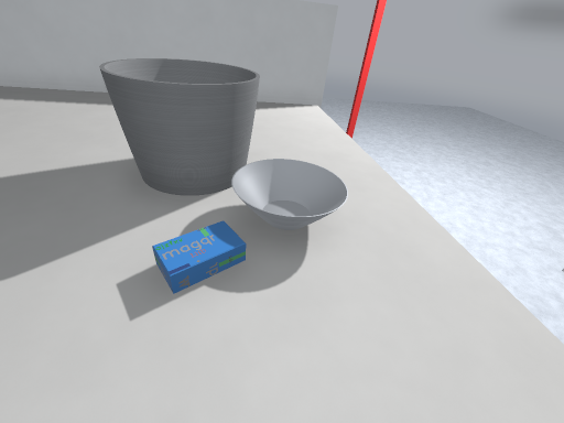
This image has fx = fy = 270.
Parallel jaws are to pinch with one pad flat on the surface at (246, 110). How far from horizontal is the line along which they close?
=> Around 7 deg
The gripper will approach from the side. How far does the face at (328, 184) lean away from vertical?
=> Around 38 deg
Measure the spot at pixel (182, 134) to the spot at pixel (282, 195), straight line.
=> Around 14 cm
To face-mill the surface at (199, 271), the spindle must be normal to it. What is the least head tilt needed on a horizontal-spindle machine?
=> Around 0 deg
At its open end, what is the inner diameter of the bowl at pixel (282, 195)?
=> Around 13 cm
